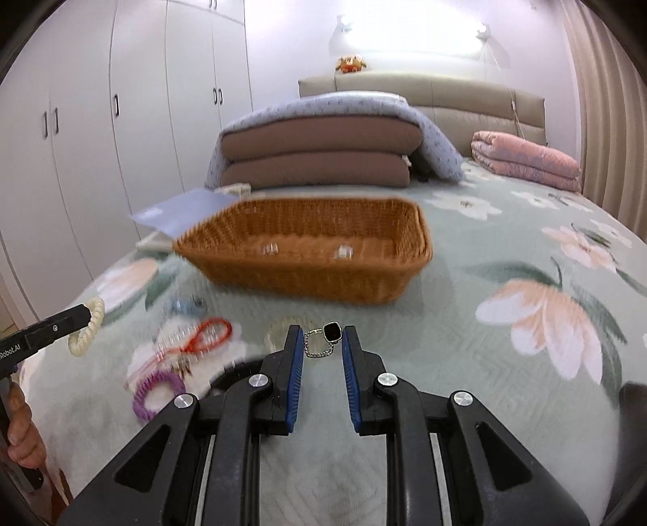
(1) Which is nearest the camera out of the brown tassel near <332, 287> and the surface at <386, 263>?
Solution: not in frame
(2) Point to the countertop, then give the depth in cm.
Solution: not in view
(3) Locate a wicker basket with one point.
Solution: <307, 275>
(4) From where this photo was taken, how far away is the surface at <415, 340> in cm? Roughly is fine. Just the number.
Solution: 20
